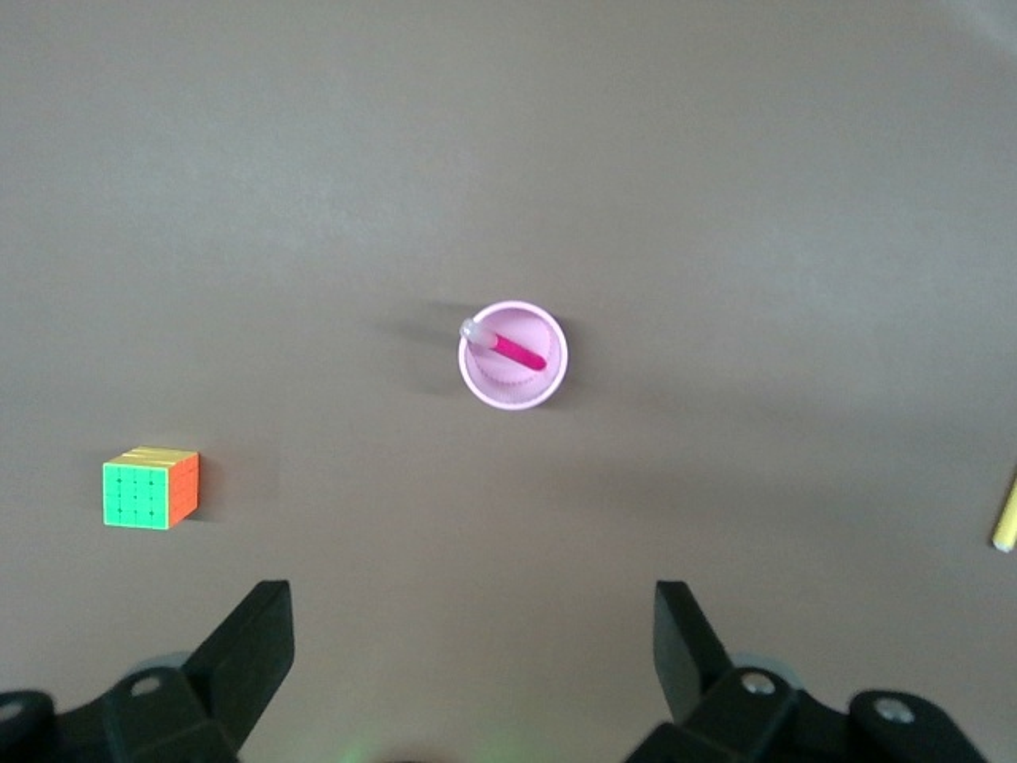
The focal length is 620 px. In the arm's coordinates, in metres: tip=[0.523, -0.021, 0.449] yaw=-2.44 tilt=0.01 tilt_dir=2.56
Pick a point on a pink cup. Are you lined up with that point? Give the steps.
Pink cup: pixel (510, 388)
Where the gripper would land: (502, 408)
Offset right in the image ≈ 0.009 m
Offset up in the image ≈ 0.023 m
Image right, in the arm's axes = (cos(yaw), sin(yaw)) = (cos(-2.44), sin(-2.44)) = (-0.764, -0.645)
Image up, in the arm's axes = (-sin(yaw), cos(yaw)) = (0.645, -0.764)
Move = offset right * image right + offset up * image up = 0.009 * (-0.764, -0.645) + 0.023 * (0.645, -0.764) = (0.008, -0.023) m
Goal = tip + move = (0.523, -0.021) + (0.008, -0.023) = (0.531, -0.044) m
Distance to move = sqrt(0.008^2 + (-0.023)^2) = 0.024 m
Lined up (within 0.02 m)? 0.024 >= 0.02, so no
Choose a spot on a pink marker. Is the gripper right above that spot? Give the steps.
Pink marker: pixel (474, 333)
Where the gripper would land: (502, 408)
Offset right in the image ≈ -0.019 m
Offset up in the image ≈ 0.075 m
Image right, in the arm's axes = (cos(yaw), sin(yaw)) = (cos(-2.44), sin(-2.44)) = (-0.764, -0.645)
Image up, in the arm's axes = (-sin(yaw), cos(yaw)) = (0.645, -0.764)
Move = offset right * image right + offset up * image up = -0.019 * (-0.764, -0.645) + 0.075 * (0.645, -0.764) = (0.063, -0.045) m
Goal = tip + move = (0.523, -0.021) + (0.063, -0.045) = (0.586, -0.066) m
Distance to move = sqrt(0.063^2 + (-0.045)^2) = 0.077 m
Lined up (within 0.02 m)? 0.077 >= 0.02, so no
